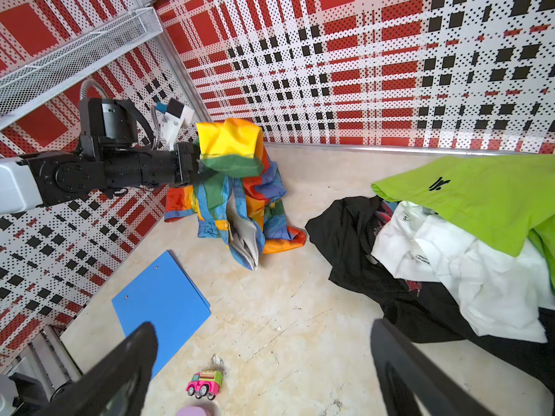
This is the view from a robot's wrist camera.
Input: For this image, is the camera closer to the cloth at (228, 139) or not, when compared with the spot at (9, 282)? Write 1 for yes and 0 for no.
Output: 1
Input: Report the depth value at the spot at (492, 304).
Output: 29.0cm
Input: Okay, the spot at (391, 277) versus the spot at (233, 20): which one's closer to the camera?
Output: the spot at (391, 277)
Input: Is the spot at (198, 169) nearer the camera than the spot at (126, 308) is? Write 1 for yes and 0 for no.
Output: 1
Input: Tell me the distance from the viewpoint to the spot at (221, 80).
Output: 72.9cm
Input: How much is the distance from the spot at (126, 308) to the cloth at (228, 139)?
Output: 44.6cm
